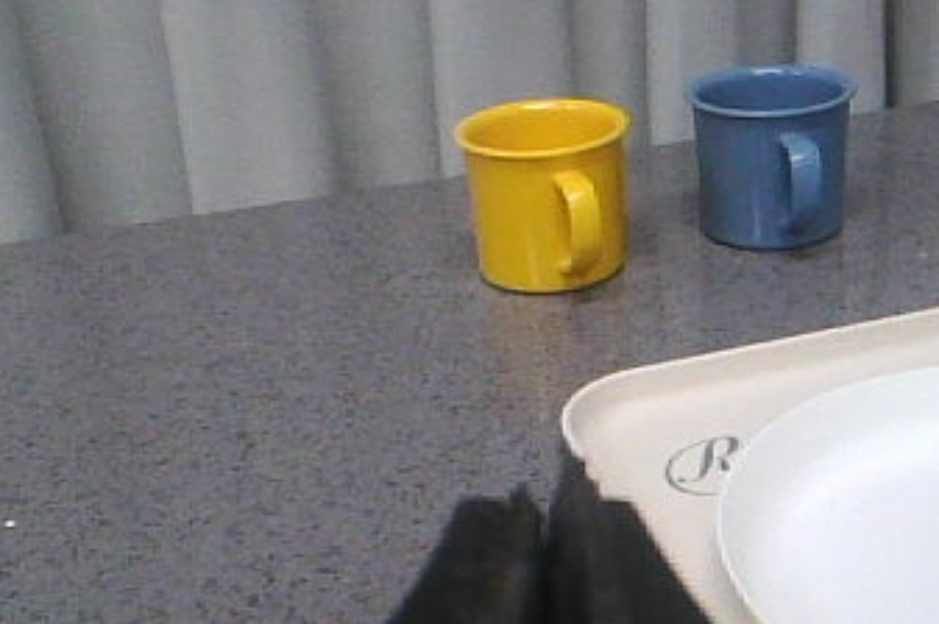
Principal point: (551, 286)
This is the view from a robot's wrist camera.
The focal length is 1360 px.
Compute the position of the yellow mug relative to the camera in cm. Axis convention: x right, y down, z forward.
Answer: (-0.3, -5.6, 57.6)
